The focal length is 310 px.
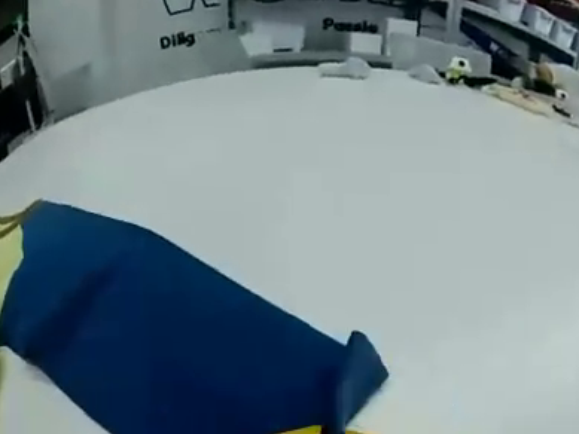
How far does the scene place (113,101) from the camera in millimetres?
867

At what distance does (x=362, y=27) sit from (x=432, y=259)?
270.8 cm

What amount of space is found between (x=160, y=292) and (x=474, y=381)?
0.594 feet

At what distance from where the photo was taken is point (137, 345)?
0.477 ft

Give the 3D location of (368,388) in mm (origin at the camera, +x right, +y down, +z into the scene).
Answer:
(33, 74, 118)

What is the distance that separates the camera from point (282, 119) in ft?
1.440

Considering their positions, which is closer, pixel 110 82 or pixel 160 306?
pixel 160 306

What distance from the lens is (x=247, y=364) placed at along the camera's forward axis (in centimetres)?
13.4

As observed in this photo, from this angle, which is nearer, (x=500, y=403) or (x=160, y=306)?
(x=500, y=403)

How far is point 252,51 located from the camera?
1.930 metres

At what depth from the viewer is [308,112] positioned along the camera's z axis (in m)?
0.465

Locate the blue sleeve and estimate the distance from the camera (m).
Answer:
[161, 345], 0.145 m

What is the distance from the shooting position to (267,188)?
0.271 m

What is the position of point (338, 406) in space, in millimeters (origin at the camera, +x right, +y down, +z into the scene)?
(18, 75, 107)

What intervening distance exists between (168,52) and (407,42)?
6.516 feet

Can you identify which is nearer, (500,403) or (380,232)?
(500,403)

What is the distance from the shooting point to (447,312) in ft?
0.498

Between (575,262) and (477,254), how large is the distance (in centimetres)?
10.5
